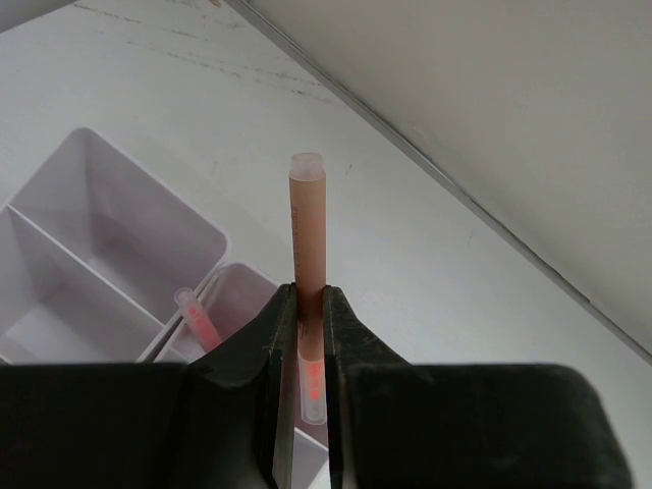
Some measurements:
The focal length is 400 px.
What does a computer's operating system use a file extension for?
It uses the extension to help tell what type of file it is and which program should open it.

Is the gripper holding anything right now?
Yes, it is holding a slim orange-pink tube-shaped object between its two fingers.

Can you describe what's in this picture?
A dark two-fingered gripper holds a slim orange-pink tube-shaped object above a pale, scuffed surface, with a divided light-coloured tray holding a reddish item below.

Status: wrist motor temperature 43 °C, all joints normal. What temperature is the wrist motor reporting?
The wrist motor is reporting 43 °C.

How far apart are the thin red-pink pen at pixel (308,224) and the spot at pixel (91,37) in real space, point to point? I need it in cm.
36.8 cm

